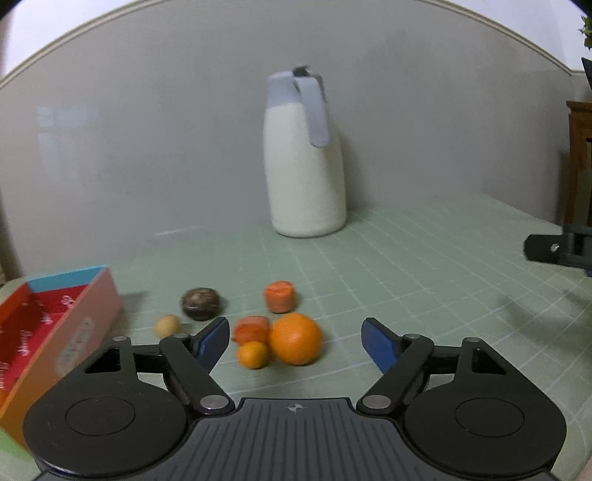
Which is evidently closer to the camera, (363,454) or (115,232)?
(363,454)

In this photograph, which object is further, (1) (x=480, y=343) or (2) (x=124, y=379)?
(1) (x=480, y=343)

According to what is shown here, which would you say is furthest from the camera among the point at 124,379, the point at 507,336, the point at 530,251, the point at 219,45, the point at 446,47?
the point at 446,47

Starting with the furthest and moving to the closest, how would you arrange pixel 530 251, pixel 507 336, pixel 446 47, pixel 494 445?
pixel 446 47, pixel 507 336, pixel 530 251, pixel 494 445

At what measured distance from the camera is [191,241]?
0.494 meters

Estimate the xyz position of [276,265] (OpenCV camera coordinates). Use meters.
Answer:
(-0.024, 0.013, 0.364)

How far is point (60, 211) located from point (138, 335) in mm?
467

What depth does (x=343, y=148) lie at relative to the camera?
0.522m

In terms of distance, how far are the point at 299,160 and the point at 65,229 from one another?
0.546m

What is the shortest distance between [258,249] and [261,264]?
0.186 ft

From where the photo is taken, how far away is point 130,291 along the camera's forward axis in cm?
33.7

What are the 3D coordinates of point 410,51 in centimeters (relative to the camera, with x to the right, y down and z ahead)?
(26.1, -46.2, 45.8)

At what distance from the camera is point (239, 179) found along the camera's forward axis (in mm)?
512

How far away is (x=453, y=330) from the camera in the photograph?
0.204 m

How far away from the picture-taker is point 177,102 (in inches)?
17.16

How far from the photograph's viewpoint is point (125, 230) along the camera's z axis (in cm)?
50.4

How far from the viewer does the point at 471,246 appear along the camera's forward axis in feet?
1.127

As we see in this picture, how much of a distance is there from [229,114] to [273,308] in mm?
390

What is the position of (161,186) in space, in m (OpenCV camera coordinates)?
(-0.263, -0.137, 0.489)

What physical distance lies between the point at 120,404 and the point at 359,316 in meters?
0.220

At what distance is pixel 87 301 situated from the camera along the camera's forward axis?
217 millimetres

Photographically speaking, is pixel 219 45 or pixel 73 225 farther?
pixel 73 225

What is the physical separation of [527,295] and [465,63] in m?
0.627
